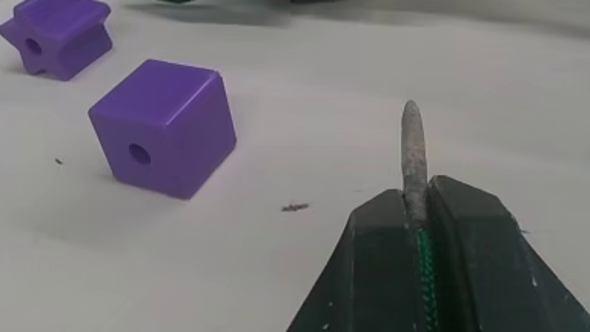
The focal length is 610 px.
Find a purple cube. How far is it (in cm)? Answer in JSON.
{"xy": [163, 125], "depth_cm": 17.1}
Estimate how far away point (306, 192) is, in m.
0.182
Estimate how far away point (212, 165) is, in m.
0.191
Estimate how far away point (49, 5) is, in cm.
23.7
